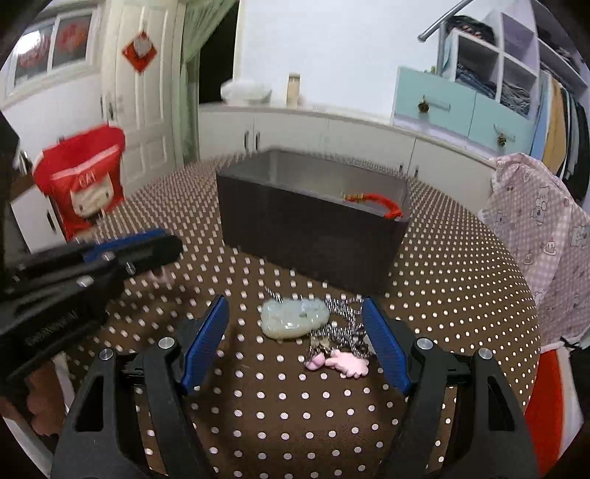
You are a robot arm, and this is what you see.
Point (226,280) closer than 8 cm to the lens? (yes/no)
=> no
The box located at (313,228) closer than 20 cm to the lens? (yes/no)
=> yes
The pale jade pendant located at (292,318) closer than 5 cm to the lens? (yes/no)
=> no
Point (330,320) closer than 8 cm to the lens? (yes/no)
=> no
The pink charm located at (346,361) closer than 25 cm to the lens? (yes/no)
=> yes
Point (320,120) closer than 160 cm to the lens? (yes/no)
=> yes
